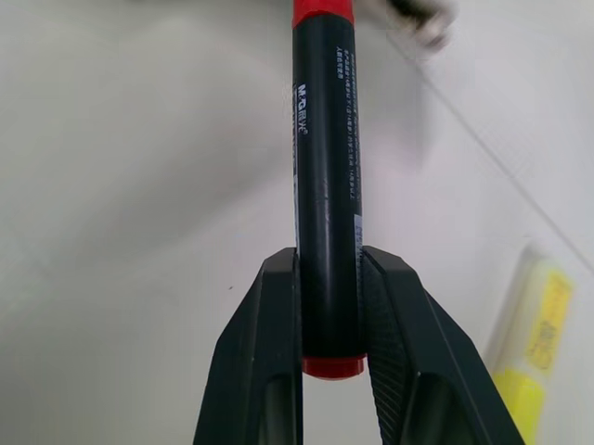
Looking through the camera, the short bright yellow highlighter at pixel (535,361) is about 21.0 cm away.
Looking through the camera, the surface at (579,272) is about 24.6 cm away.
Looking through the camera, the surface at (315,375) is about 8.5 cm away.
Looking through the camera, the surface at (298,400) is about 6.0 cm away.
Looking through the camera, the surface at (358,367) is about 8.4 cm away.
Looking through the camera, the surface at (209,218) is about 17.2 cm away.
